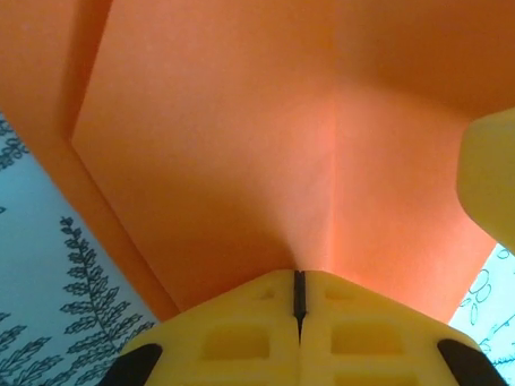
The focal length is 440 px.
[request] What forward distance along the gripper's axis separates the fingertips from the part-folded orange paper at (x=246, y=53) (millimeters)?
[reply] 5
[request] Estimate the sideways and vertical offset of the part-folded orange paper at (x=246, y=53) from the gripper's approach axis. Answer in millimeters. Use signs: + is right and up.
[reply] -10, 50
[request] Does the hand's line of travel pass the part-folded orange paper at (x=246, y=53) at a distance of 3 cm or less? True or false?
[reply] false
